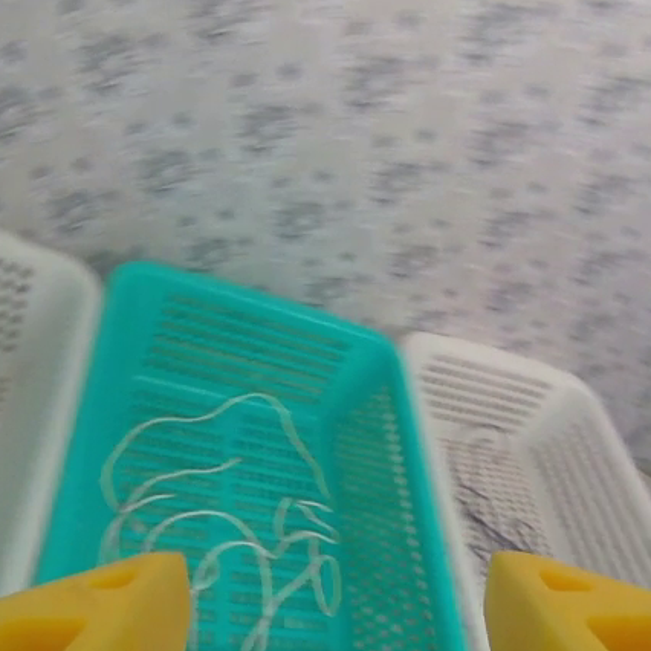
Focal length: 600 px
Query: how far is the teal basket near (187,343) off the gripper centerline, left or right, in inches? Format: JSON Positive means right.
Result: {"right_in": -5.1}
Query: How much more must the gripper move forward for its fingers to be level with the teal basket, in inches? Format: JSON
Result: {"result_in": 16.0}
